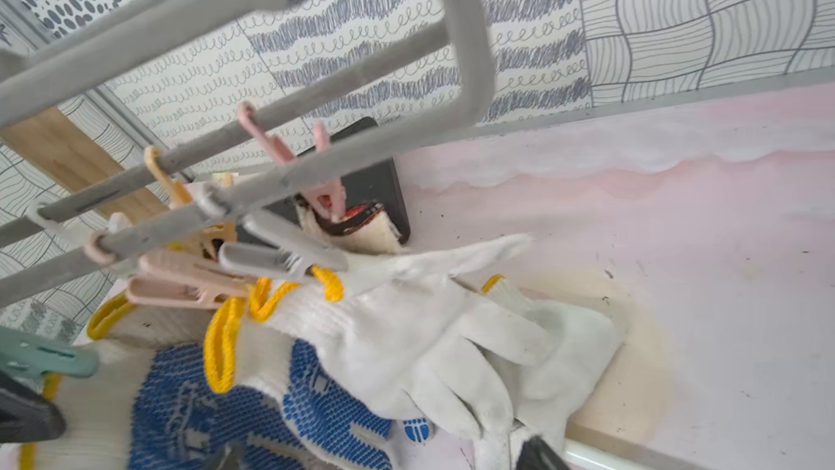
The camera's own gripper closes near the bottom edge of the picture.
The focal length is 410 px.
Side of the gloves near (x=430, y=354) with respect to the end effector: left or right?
right
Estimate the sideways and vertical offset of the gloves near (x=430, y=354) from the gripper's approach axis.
3.1cm to the right; 7.9cm down
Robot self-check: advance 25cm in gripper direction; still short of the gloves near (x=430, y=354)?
no
